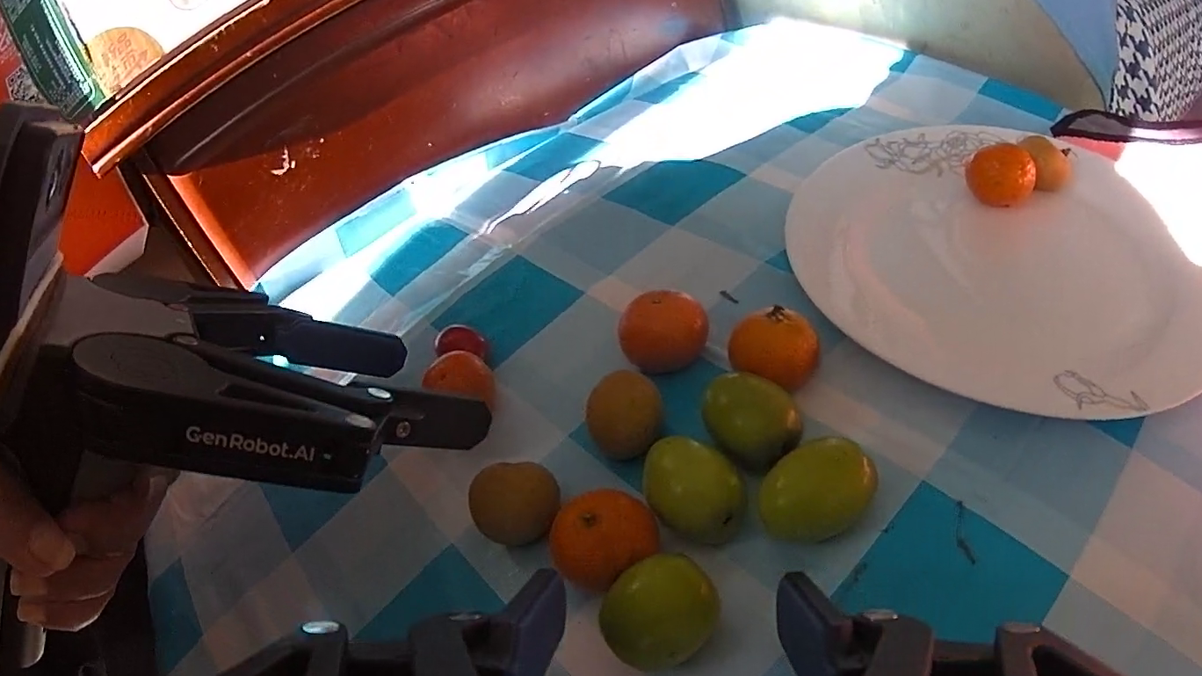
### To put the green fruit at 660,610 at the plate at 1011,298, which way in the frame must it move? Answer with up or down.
up

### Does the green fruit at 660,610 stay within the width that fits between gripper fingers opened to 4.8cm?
yep

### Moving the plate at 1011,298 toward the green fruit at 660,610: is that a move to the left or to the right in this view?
left

